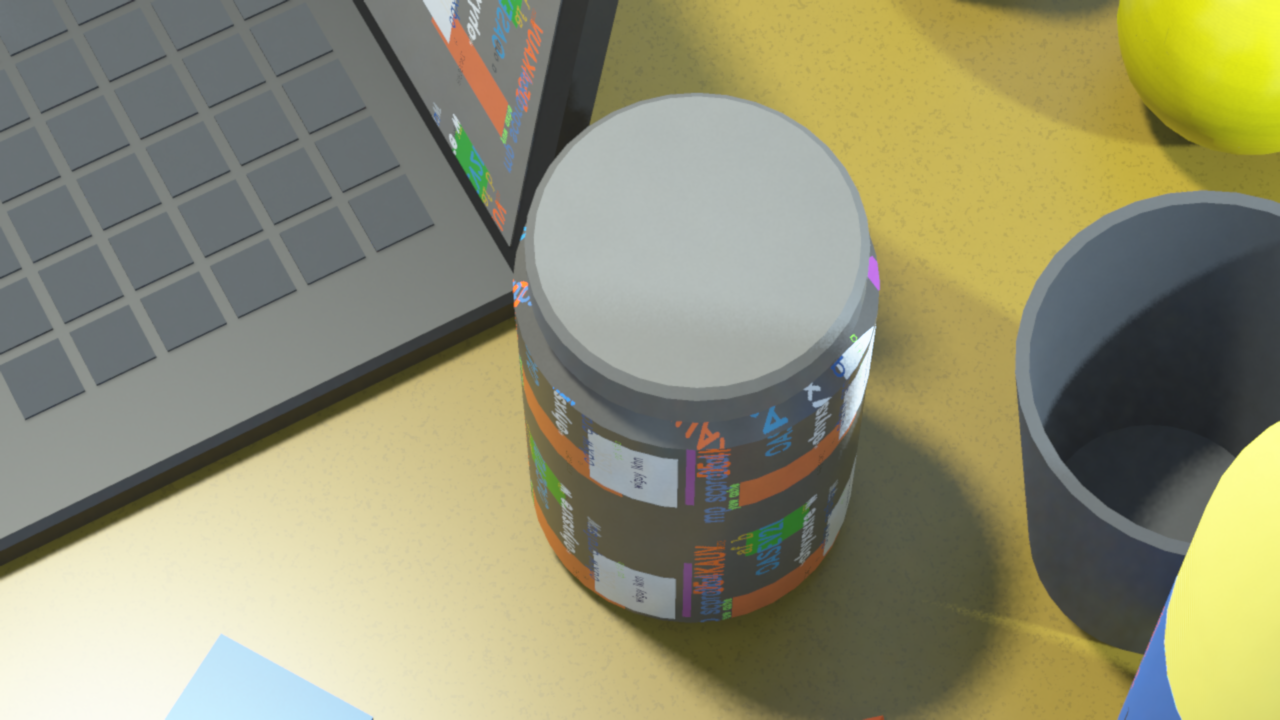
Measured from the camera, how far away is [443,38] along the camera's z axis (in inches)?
30.00

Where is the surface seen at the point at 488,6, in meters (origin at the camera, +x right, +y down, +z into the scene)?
(-0.035, -0.081, 0.727)

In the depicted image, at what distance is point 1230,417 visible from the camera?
0.76 meters

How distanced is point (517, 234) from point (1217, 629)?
0.26 metres

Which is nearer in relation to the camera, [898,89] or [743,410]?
[743,410]

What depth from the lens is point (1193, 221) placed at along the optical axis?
701 mm

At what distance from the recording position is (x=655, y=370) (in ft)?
2.10

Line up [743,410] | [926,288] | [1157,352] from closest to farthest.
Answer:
1. [743,410]
2. [1157,352]
3. [926,288]

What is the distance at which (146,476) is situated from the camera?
0.76 metres

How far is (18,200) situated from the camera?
79.0cm

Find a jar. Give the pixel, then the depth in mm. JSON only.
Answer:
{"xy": [694, 353], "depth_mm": 643}

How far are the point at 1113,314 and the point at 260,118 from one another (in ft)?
0.73

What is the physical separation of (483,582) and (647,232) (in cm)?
13.8

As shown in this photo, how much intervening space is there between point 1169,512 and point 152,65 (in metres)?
0.28

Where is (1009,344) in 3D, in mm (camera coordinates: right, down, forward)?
(92, -4, 786)

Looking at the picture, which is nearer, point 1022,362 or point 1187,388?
point 1022,362

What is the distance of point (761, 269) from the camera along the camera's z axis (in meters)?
0.65

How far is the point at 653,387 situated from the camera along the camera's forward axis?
0.64m
